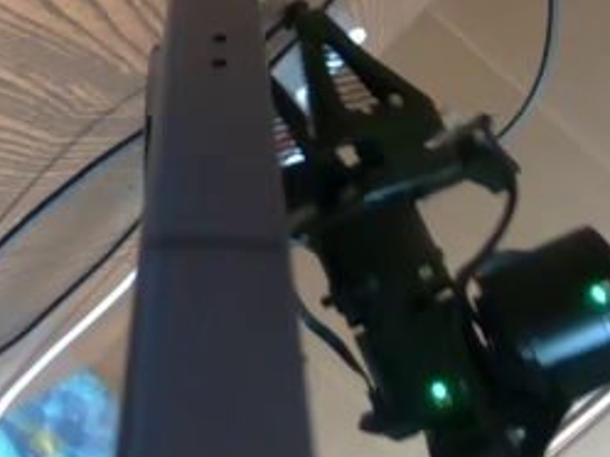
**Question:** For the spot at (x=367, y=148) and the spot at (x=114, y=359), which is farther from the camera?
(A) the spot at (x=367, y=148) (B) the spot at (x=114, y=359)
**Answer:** B

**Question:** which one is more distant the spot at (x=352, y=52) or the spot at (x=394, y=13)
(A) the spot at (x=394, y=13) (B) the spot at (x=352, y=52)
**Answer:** A

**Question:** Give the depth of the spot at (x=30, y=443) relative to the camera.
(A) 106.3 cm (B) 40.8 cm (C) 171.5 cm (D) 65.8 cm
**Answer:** A

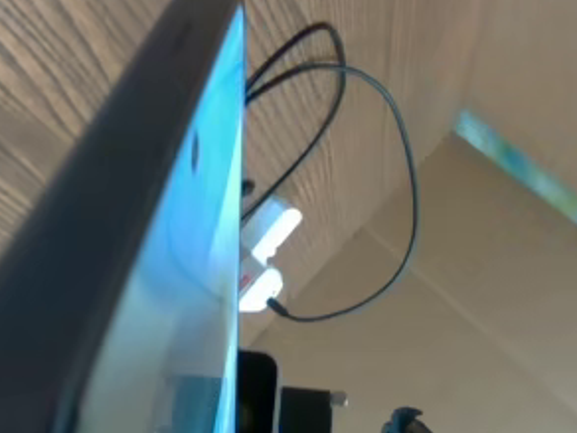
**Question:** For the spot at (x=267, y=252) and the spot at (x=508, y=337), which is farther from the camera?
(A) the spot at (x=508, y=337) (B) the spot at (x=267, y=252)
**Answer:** A

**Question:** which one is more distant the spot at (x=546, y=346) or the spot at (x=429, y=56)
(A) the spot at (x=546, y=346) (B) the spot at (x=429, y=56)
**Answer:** A

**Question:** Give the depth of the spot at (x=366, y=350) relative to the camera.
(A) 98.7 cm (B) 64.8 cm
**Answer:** A

